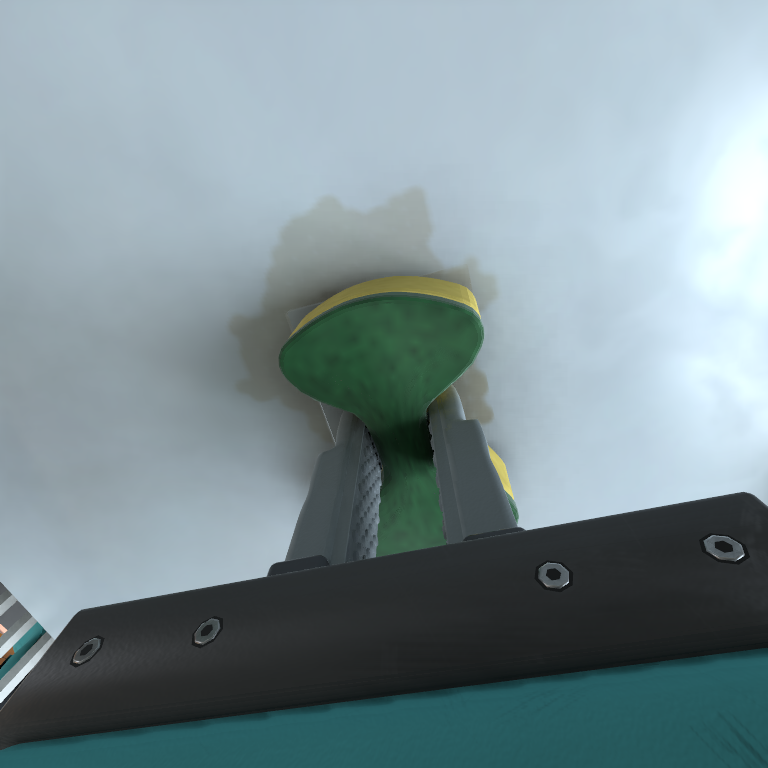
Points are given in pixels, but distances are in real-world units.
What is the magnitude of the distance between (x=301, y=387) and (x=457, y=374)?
4.7 centimetres

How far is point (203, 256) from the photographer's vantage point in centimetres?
13.9

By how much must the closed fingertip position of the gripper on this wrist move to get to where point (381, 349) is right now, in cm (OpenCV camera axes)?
(-0.8, -2.2, -3.5)

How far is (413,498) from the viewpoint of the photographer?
0.454 ft

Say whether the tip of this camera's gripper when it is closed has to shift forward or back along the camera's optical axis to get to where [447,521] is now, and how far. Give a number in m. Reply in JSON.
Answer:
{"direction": "back", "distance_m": 0.067}

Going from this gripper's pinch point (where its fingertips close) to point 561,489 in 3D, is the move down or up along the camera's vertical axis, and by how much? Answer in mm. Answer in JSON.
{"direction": "down", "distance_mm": 34}

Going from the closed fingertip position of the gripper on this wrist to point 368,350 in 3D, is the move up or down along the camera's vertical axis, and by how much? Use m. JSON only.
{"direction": "up", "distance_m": 0.022}

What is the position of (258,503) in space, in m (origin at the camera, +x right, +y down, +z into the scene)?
(-0.057, 0.054, 0.183)

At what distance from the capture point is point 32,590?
21.0 centimetres

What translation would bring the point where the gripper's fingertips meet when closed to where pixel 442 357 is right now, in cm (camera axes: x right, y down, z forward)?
(1.0, -2.0, -3.6)

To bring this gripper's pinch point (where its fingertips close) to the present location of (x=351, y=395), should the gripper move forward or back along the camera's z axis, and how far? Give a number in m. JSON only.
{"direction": "back", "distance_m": 0.028}

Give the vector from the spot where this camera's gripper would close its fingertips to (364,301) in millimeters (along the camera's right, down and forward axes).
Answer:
(-13, -35, -40)

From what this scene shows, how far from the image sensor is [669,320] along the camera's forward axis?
14.5 centimetres

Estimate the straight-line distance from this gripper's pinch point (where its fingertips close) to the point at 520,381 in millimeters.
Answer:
47

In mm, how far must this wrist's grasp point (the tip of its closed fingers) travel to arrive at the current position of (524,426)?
51

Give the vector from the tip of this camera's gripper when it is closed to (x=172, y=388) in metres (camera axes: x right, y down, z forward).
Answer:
(-0.090, -0.010, 0.008)

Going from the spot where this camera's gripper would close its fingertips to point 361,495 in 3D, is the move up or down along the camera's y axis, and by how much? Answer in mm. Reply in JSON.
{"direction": "down", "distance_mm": 17}

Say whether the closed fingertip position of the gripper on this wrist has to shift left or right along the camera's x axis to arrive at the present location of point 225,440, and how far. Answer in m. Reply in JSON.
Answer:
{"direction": "left", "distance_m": 0.073}

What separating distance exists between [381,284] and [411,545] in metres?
0.09
